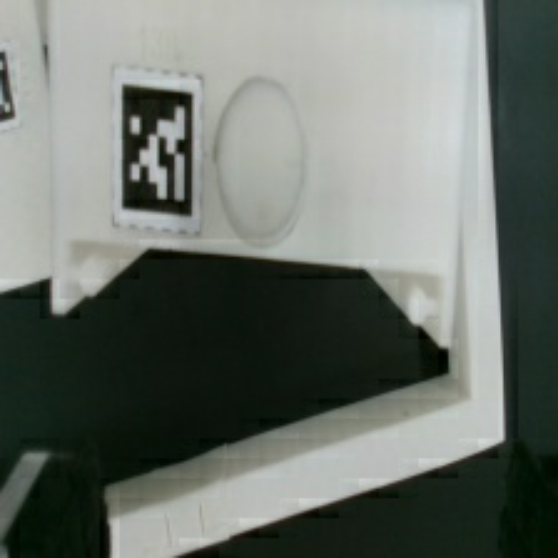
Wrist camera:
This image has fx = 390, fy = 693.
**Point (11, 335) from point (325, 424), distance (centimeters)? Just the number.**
20.1

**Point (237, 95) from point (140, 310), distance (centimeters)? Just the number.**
18.4

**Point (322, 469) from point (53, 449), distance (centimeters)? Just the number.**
17.3

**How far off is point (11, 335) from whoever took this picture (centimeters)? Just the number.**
24.7

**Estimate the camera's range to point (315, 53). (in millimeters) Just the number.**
111

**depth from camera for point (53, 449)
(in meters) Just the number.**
0.255

